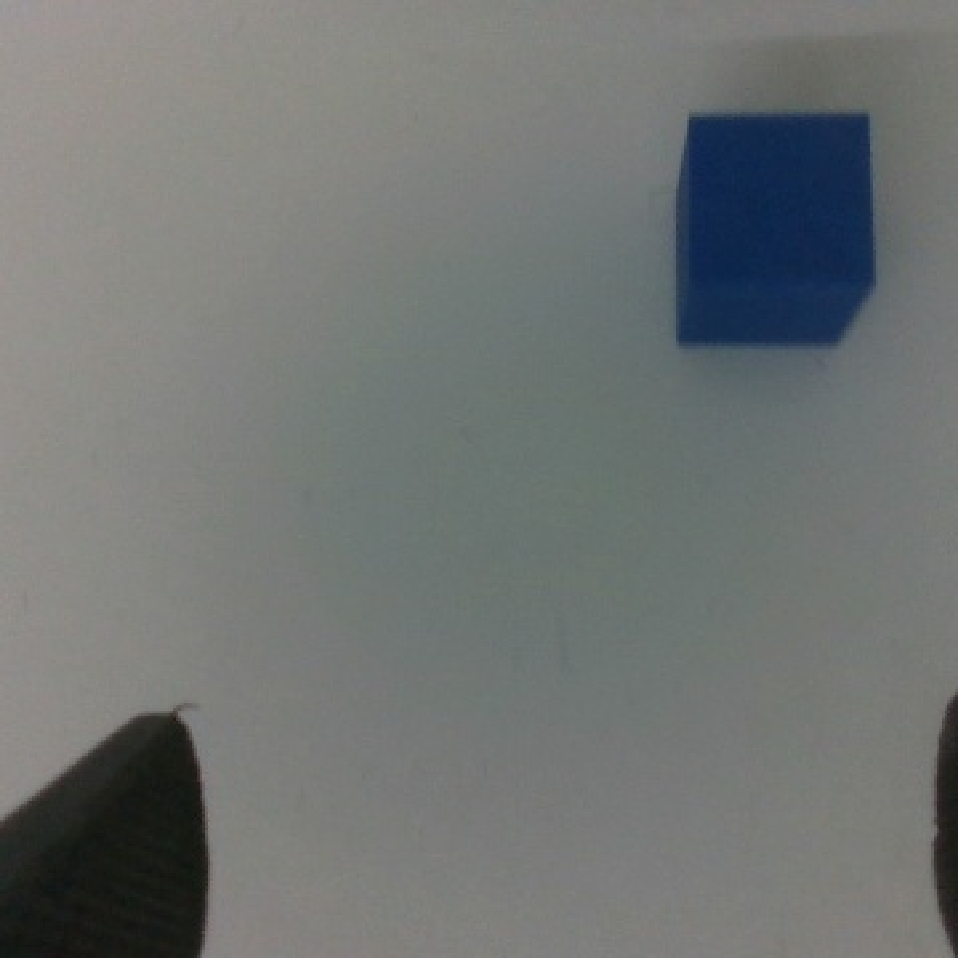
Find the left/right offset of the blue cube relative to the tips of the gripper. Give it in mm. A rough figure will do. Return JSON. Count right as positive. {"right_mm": 62}
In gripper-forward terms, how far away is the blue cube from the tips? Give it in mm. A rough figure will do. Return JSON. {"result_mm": 226}
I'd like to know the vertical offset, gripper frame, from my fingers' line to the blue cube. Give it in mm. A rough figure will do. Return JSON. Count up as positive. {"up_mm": 21}
